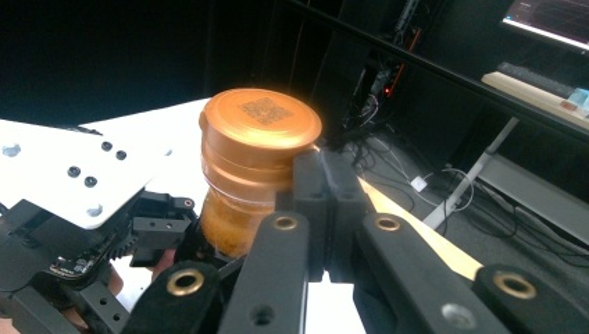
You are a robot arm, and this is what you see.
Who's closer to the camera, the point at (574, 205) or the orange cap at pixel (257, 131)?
the orange cap at pixel (257, 131)

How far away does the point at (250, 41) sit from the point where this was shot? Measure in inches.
approximately 55.3 in

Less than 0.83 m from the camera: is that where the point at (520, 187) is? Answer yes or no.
no

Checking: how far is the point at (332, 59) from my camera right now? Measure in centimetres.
approximately 132.3 cm

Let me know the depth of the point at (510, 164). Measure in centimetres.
approximately 137.2 cm

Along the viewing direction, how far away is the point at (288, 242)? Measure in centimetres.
approximately 6.3 cm

